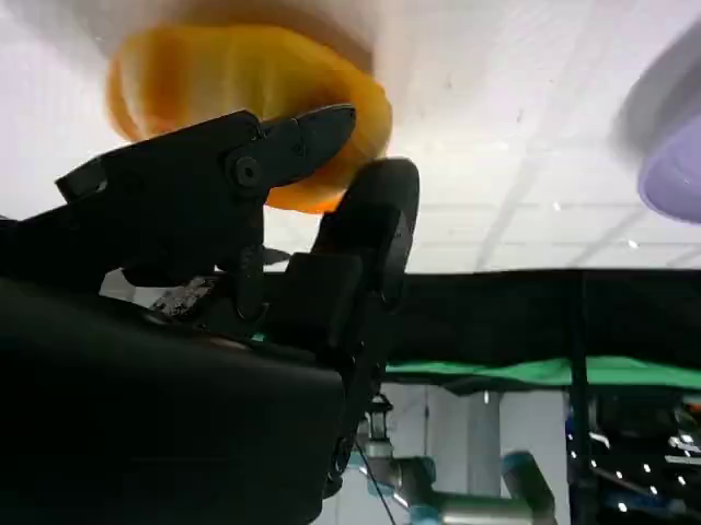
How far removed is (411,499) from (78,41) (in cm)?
113.8

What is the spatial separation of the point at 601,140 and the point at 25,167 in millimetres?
356

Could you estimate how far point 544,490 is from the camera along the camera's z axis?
122.5 cm

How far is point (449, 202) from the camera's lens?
0.31m

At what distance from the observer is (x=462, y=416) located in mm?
1743

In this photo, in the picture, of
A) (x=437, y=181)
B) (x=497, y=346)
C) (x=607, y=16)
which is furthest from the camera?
(x=497, y=346)

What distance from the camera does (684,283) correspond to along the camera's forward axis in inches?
28.00

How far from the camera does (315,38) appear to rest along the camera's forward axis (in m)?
0.16

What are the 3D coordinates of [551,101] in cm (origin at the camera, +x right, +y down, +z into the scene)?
(8.9, -7.4, 18.9)

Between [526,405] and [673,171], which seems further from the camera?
[526,405]

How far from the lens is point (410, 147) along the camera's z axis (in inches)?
9.25

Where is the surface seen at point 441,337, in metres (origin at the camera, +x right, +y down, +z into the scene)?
(0.169, 0.132, 0.799)

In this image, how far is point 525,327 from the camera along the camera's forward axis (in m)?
0.77

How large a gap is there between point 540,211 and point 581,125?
0.376 ft

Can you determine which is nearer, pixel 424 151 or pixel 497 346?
pixel 424 151

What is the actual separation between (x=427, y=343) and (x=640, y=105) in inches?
25.75

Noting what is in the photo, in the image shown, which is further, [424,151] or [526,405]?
[526,405]

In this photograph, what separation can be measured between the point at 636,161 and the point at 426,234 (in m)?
0.17

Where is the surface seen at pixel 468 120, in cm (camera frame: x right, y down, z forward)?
(5.7, -7.1, 20.7)

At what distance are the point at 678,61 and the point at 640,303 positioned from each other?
2.239 feet

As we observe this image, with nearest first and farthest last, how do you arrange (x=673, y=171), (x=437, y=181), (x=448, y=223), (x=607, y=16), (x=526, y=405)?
(x=607, y=16) < (x=673, y=171) < (x=437, y=181) < (x=448, y=223) < (x=526, y=405)

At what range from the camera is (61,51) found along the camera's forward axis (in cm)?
17.6

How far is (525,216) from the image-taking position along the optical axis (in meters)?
0.32
